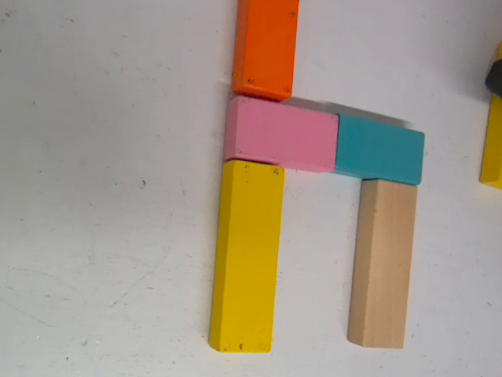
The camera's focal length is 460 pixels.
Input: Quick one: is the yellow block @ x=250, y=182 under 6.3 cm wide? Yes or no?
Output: Yes
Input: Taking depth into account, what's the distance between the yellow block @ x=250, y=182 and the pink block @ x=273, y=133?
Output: Roughly 2.6 cm
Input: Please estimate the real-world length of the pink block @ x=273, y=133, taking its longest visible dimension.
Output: Roughly 6.0 cm
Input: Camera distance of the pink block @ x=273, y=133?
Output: Roughly 23.3 cm
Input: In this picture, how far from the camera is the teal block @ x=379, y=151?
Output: Roughly 25.5 cm
